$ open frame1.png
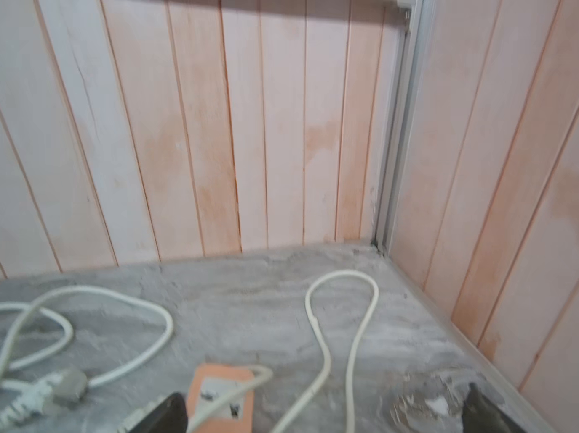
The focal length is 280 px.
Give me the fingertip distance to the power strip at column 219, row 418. Approx. 0.142 m.
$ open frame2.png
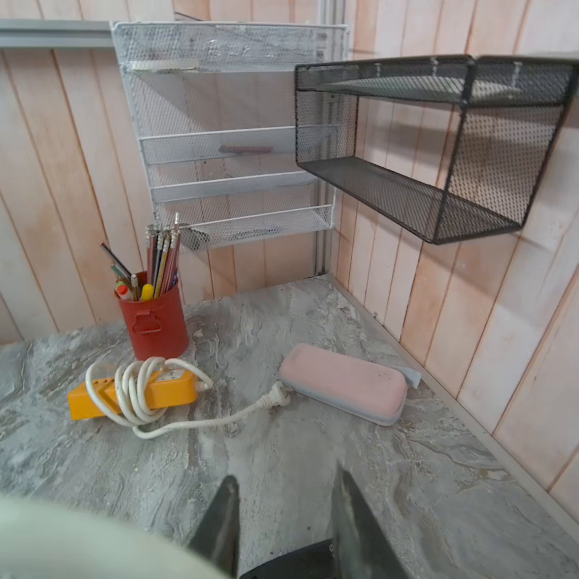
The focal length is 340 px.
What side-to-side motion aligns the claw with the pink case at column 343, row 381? Right 0.070 m.
